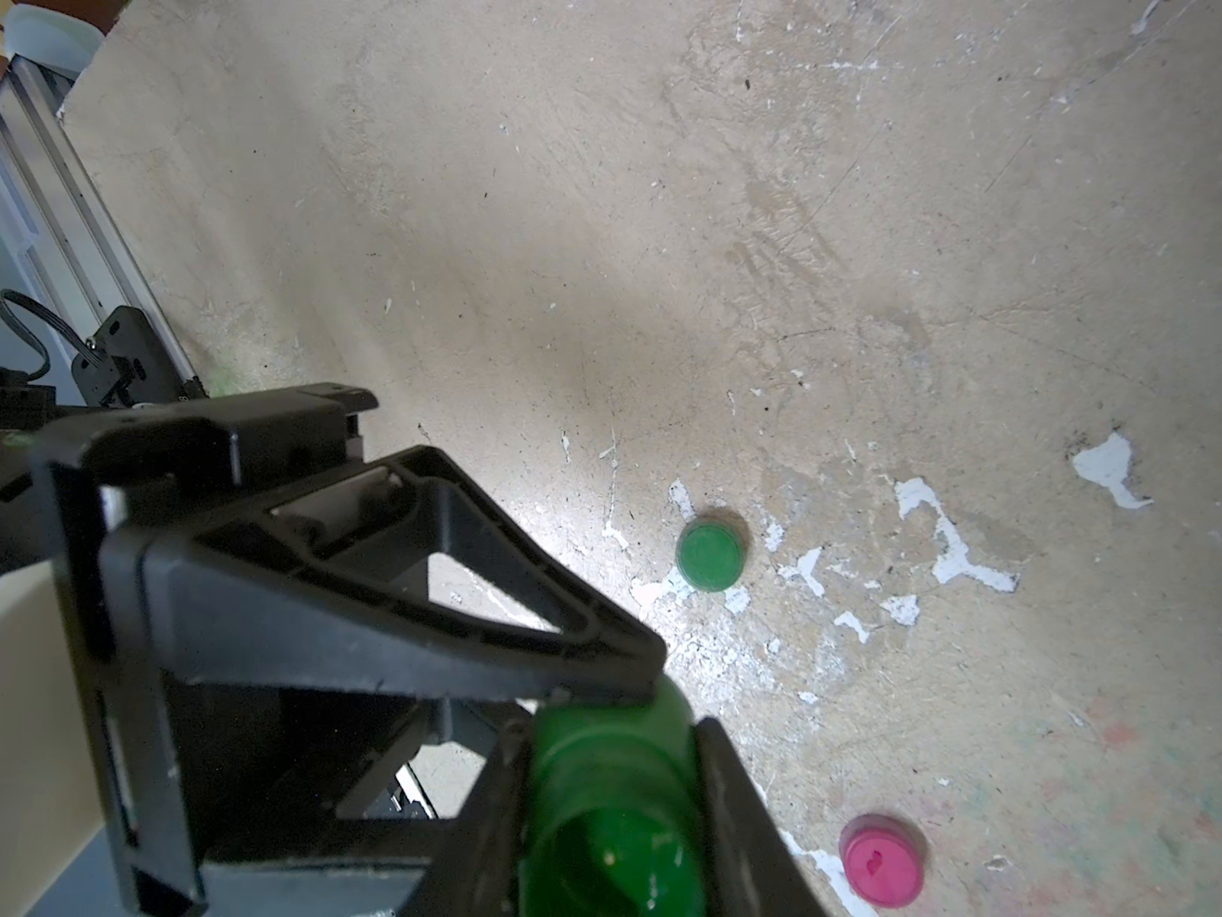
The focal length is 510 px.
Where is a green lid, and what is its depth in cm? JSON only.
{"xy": [712, 555], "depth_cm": 24.7}
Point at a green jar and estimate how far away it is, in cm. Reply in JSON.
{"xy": [615, 842], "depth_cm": 7.5}
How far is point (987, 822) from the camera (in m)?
0.231
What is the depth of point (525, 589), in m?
0.110
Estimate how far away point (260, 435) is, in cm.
10.3
